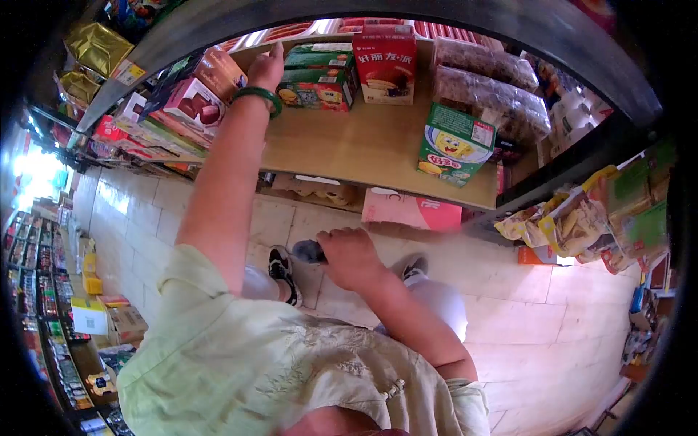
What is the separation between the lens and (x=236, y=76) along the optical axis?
0.363 meters

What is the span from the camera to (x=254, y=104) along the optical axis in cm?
27.1

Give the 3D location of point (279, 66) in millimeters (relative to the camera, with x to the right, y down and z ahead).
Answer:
(-98, -238, 282)

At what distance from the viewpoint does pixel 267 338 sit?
208 mm

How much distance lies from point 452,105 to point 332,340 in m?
0.351

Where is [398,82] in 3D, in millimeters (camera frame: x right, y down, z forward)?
(101, -245, 340)

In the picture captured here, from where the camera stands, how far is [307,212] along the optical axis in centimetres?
93.7

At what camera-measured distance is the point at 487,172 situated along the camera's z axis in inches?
13.92

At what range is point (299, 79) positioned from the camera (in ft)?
1.180

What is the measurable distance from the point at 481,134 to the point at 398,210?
0.307 m

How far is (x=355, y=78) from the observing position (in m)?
0.393

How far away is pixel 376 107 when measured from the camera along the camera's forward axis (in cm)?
41.2

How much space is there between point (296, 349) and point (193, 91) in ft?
1.221

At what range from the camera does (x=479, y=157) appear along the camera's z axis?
0.237m

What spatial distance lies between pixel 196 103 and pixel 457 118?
1.188 ft

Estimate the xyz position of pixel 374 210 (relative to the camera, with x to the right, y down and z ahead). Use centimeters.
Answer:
(7.7, -2.0, 52.4)
